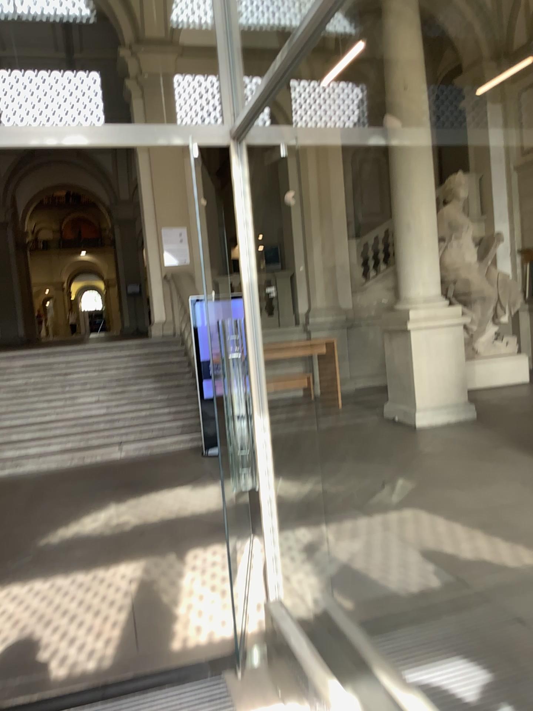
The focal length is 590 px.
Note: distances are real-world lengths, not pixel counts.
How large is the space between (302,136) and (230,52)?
496 mm

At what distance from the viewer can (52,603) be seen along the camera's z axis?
10.9 ft

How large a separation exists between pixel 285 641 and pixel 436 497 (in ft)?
8.93

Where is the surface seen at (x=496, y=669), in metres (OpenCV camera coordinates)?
(0.95, 1.32, 2.42)

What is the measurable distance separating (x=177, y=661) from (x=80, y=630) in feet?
2.06

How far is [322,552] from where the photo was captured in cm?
378

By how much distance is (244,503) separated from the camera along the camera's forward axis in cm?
498

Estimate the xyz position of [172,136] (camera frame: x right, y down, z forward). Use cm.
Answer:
(-39, -89, 248)

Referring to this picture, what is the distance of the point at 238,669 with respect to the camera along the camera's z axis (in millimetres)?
2652

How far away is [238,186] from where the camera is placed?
256 centimetres

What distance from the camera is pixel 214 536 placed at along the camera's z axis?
13.8ft

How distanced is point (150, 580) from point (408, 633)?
5.15 feet

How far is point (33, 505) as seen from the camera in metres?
4.97

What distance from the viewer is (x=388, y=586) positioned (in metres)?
3.24

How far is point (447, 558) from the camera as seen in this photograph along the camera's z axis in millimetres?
3518

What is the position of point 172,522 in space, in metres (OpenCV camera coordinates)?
(-0.72, 1.34, 4.55)
